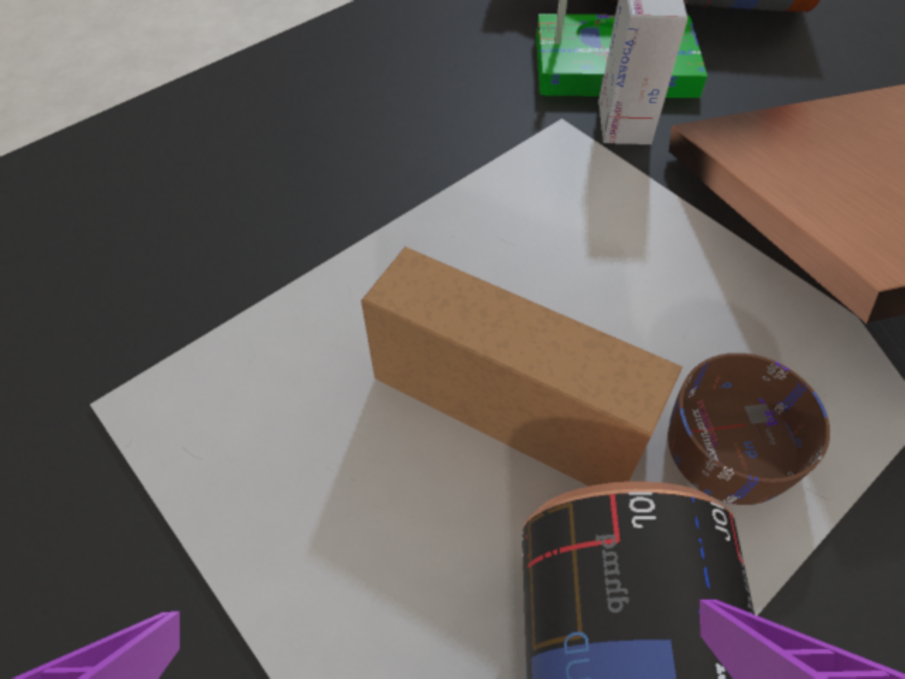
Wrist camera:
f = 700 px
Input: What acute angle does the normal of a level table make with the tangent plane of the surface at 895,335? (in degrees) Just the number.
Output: 0
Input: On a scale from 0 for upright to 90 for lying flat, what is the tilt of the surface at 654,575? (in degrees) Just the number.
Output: 88
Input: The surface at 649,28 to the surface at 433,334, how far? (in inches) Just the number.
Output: 7.7
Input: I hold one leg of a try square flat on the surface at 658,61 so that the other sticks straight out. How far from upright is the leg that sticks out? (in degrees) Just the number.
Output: 90
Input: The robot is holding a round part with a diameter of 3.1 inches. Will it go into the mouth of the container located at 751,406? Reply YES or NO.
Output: NO
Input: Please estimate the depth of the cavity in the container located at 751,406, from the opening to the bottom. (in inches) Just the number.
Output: 0.9
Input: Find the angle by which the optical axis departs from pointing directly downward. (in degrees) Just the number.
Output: 35
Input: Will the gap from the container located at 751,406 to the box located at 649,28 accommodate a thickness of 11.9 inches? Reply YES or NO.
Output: NO
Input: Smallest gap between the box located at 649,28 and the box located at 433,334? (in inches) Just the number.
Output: 6.3
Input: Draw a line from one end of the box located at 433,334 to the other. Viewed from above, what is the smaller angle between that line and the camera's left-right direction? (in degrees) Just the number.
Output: 30
